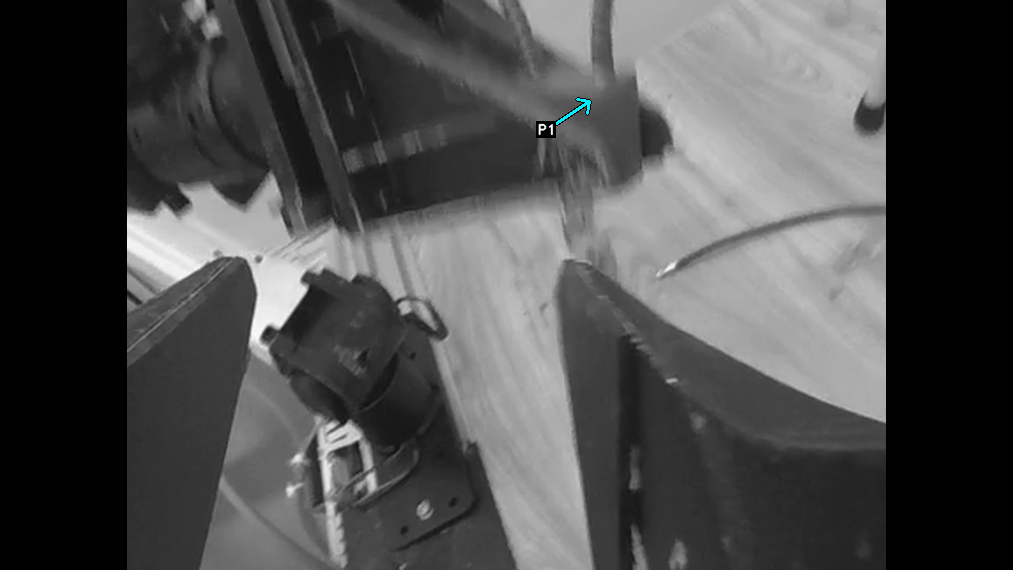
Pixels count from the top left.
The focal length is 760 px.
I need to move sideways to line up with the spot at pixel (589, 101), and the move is 1.8 inches to the right.
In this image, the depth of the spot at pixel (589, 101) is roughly 7.5 inches.
